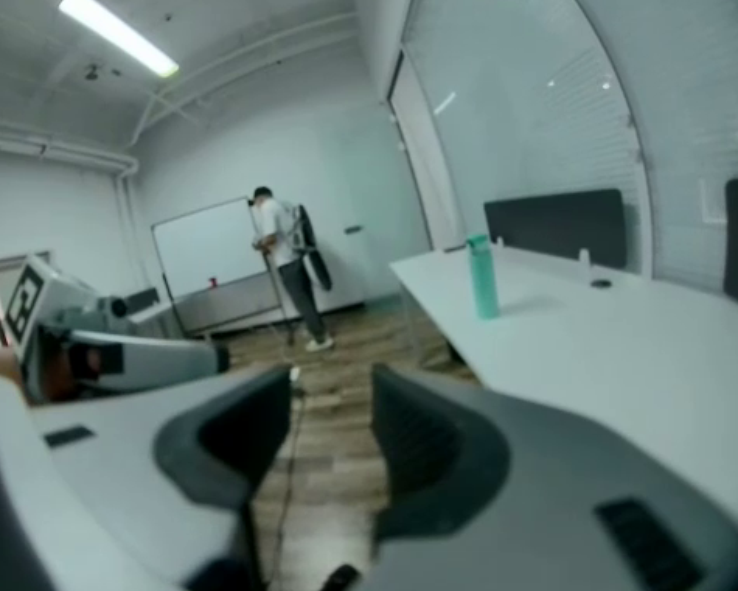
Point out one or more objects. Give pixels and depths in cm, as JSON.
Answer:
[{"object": "bottle", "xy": [482, 276], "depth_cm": 59.3}]

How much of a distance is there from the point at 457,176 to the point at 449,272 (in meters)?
0.827

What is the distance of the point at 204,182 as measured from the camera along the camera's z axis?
2.457 metres

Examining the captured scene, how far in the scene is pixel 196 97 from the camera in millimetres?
1849

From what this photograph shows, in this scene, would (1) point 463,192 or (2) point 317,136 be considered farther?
(2) point 317,136

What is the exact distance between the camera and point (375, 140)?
231.1 centimetres

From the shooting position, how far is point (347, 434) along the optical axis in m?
1.277

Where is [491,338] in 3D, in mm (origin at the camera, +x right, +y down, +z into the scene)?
(290, 106, 545)

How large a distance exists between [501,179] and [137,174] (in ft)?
15.275

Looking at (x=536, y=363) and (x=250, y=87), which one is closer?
(x=536, y=363)

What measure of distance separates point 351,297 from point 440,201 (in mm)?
1626

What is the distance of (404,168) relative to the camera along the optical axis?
2.402 metres

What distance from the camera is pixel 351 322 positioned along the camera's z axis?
2720 millimetres

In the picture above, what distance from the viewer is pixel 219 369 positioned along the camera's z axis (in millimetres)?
121

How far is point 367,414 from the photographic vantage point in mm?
1397

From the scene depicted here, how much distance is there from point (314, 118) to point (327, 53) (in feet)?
3.378

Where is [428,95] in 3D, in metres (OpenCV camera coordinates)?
(0.486, -1.397, 1.316)

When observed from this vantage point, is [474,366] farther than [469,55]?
No
